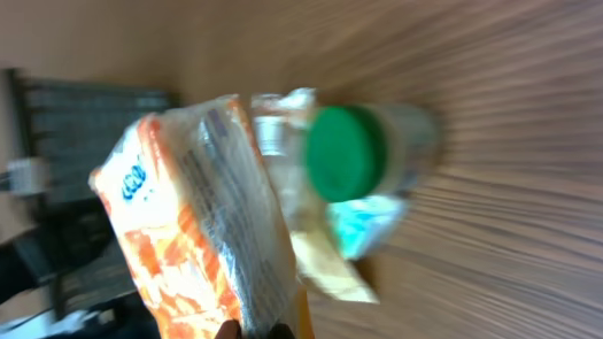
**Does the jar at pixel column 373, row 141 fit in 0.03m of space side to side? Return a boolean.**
false

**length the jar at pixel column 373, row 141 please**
Estimated 0.097m.

